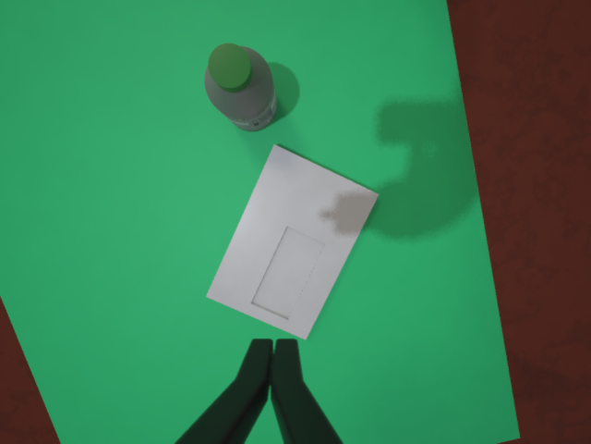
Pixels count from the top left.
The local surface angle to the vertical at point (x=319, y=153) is 90°.
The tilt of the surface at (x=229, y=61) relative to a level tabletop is 0°.
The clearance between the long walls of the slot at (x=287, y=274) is 48 millimeters.
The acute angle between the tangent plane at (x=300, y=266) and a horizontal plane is 0°.
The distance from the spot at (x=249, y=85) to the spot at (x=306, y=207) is 147 millimeters.
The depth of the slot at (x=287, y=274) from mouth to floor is 5 millimeters.
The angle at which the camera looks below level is 82°.
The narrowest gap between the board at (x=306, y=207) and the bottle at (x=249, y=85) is 22 millimeters.
